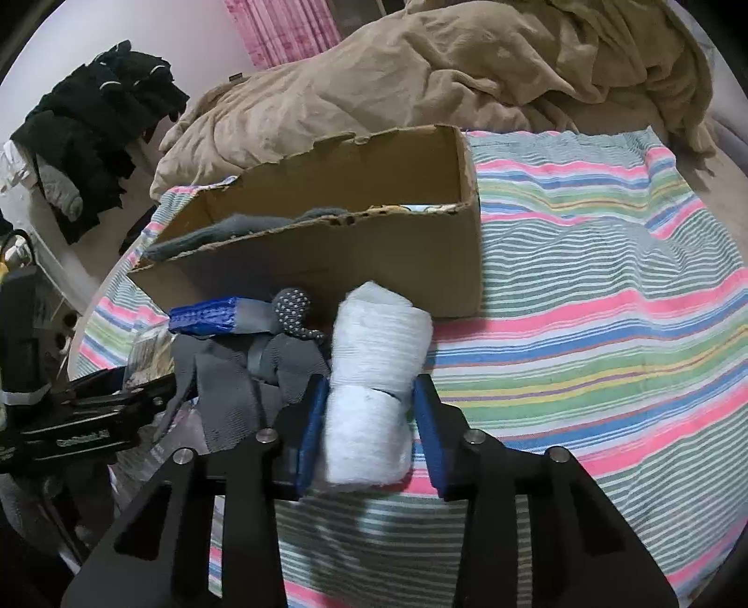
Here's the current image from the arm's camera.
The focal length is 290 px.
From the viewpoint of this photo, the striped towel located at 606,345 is 10.9 centimetres away.
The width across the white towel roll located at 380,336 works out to 3.3 centimetres.
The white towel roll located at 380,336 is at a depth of 11.6 centimetres.
